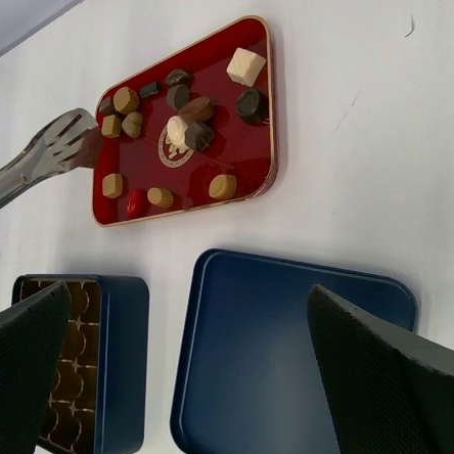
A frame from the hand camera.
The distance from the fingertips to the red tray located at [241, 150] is 23.9 centimeters.
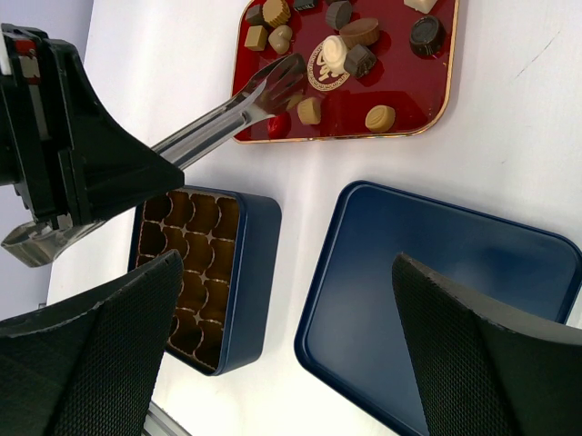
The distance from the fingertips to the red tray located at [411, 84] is 22.7 centimeters.
